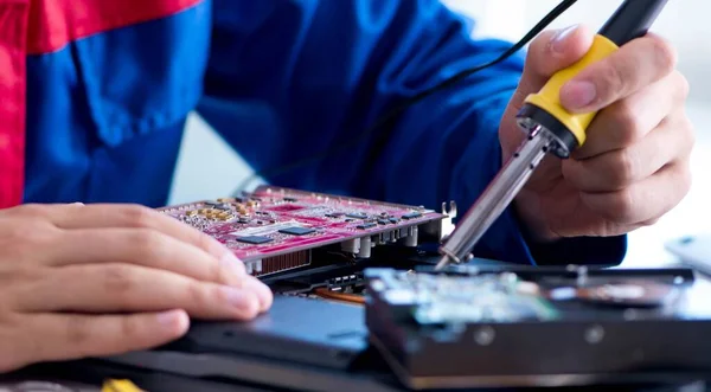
To grasp the soldering iron metal shaft, what opening width is needed?
Answer: 1.2 cm
How long is the soldering iron metal shaft at its longest point?
1: 28.4 cm
2: 7.4 cm
3: 3.8 cm
4: 14.5 cm
Answer: 2
How far does the electronic component at pixel <308, 226> sit from the soldering iron metal shaft at pixel <495, 198>?
1: 4.6 cm
2: 1.1 cm
3: 2.3 cm
4: 9.3 cm
Answer: 4
How far is the electronic component at pixel <308, 226> from me, looking through this camera?
1: 37.4 cm
2: 113.1 cm
3: 65.0 cm
4: 196.6 cm
Answer: 3
Find the depth of the soldering iron metal shaft.
1: 36.5 cm
2: 60.5 cm
3: 22.0 cm
Answer: 2
